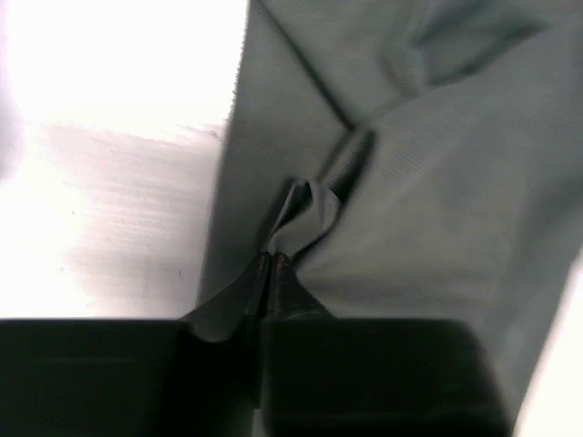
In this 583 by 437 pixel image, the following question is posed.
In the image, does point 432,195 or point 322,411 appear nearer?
point 322,411

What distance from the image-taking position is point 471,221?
179 millimetres

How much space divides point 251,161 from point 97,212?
0.216 feet

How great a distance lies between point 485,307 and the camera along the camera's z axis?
0.196 metres

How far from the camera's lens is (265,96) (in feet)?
0.468

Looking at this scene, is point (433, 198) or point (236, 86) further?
point (433, 198)

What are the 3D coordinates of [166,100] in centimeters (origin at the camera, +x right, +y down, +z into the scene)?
(-4.5, -4.7, 13.7)

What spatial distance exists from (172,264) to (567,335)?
222 millimetres

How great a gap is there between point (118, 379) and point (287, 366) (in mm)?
15

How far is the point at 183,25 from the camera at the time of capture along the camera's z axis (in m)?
0.131

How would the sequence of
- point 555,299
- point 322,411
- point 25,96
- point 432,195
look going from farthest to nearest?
point 555,299 > point 432,195 > point 25,96 > point 322,411

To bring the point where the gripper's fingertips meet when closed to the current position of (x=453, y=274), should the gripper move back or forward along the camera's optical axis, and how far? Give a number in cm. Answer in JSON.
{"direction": "forward", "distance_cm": 3.6}

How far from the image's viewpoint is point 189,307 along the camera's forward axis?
160 millimetres

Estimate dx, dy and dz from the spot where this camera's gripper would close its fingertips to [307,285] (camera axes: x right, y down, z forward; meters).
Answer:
(0.016, 0.013, 0.018)

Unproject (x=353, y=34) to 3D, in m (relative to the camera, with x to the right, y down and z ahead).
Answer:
(0.027, -0.075, 0.141)

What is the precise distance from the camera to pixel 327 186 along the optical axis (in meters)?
0.158

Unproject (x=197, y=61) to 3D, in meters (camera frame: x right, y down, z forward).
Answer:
(-0.033, -0.061, 0.135)

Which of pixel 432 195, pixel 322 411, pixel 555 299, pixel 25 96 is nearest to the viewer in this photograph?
pixel 322 411

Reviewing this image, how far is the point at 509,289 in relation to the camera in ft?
0.645

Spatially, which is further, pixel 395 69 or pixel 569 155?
pixel 569 155

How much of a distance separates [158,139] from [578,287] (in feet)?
0.765

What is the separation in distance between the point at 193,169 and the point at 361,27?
87mm

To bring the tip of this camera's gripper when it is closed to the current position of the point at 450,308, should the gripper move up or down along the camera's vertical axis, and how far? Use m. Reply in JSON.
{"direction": "down", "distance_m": 0.030}

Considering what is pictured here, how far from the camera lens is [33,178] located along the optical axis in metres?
0.136

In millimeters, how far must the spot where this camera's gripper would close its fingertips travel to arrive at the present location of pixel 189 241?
36

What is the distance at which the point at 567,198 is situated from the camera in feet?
0.611

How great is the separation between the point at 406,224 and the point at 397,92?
60 millimetres
